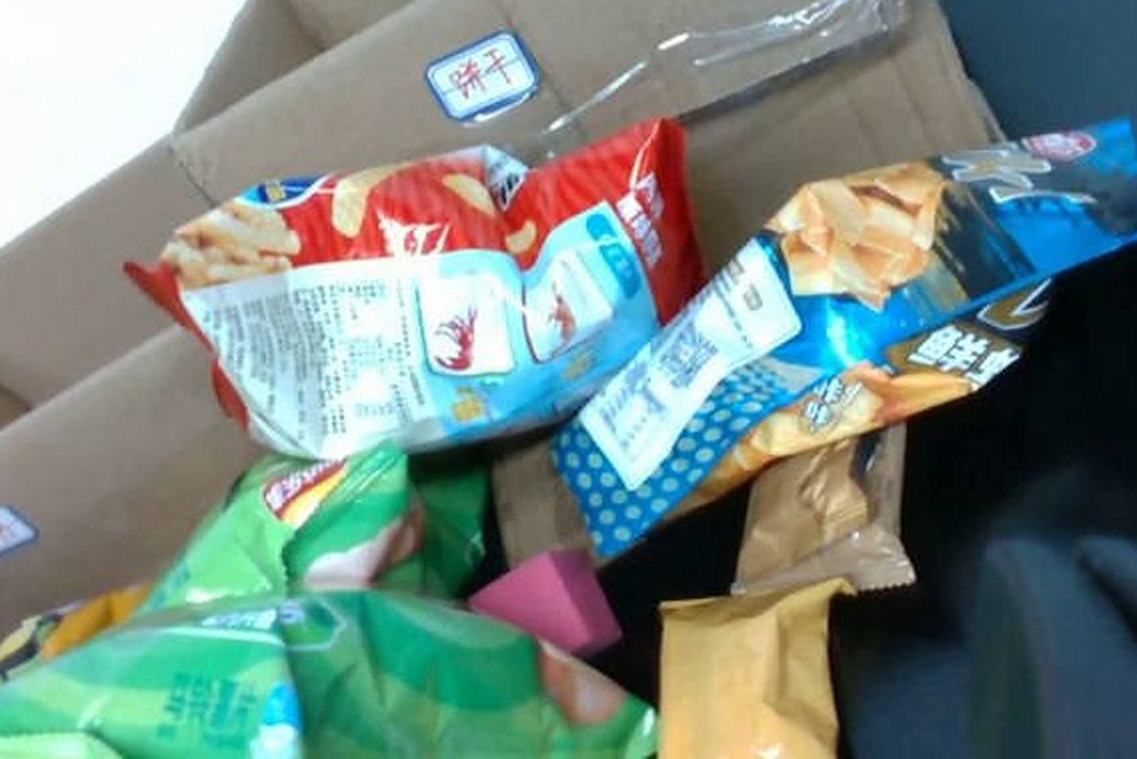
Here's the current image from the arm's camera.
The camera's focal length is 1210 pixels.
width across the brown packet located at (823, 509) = 4.9 centimeters
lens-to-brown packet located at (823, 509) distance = 38.2 centimeters
